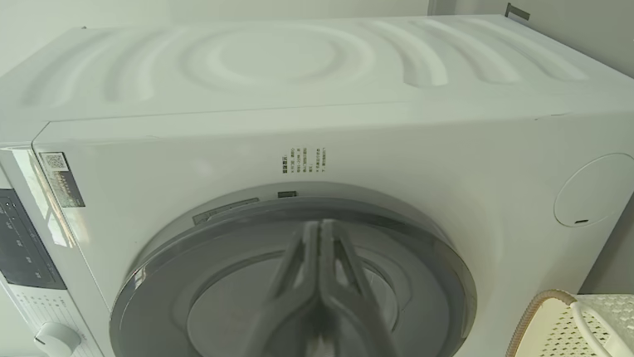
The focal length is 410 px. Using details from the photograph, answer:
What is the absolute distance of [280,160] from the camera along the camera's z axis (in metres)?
0.278

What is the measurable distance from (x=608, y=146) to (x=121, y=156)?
35.8 centimetres

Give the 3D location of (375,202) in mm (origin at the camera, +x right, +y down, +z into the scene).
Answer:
(43, 19, 307)

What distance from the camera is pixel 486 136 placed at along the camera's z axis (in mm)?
294

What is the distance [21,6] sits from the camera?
687mm

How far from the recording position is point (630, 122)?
30.6 cm

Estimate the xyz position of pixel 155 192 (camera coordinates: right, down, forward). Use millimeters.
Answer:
(-110, 10, 280)

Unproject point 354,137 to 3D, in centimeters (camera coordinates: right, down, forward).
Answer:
(2.5, -2.7, 27.6)

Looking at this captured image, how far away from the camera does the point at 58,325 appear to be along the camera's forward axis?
1.173 ft

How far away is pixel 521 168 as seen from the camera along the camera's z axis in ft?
1.038

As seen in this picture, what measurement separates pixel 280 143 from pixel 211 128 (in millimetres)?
46

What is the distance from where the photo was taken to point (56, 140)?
0.265m

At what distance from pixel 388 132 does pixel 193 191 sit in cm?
13.9

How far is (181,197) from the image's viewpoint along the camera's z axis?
0.935ft

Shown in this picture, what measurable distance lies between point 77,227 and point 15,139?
7.0cm

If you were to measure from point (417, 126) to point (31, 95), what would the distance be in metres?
0.284

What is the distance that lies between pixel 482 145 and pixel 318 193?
12.5 centimetres

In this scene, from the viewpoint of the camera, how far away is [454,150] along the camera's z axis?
29.6cm
